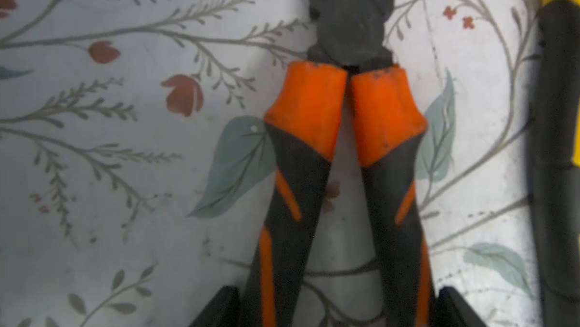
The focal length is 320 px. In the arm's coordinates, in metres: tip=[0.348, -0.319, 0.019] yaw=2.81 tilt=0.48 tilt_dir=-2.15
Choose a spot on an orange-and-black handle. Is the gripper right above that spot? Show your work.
Orange-and-black handle: at (305, 114)
Going straight down, the gripper lands at: (333, 293)
Gap right in the image ≈ -0.009 m
Gap up in the image ≈ 0.051 m
Image right, in the arm's axes = (cos(yaw), sin(yaw)) = (cos(2.81), sin(2.81)) = (-0.946, 0.326)
Image up, in the arm's axes = (-sin(yaw), cos(yaw)) = (-0.326, -0.946)
Move = gap right · image right + gap up · image up = -0.009 · (-0.946, 0.326) + 0.051 · (-0.326, -0.946) = (-0.008, -0.051) m
Goal = tip + move = (0.348, -0.319) + (-0.008, -0.051) = (0.340, -0.370) m
Length of the move = √((-0.008)² + (-0.051)²) = 0.052 m
Lined up (within 0.02 m)? 0.052 ≥ 0.02, so no
